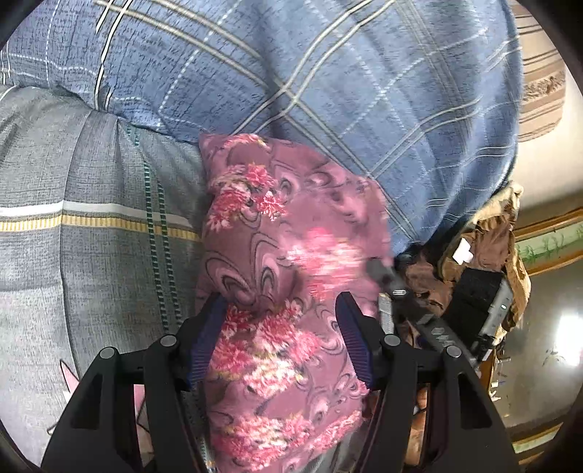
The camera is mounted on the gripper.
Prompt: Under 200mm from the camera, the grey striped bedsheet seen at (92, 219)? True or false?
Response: true

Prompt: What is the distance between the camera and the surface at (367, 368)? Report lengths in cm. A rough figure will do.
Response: 7cm

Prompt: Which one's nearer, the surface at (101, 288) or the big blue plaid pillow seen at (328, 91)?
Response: the surface at (101, 288)

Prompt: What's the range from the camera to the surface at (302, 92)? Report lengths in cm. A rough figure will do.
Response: 16cm

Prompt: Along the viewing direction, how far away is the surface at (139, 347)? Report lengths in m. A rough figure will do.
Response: 0.10m

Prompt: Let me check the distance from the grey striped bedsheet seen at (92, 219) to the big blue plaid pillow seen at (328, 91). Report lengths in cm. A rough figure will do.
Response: 21cm

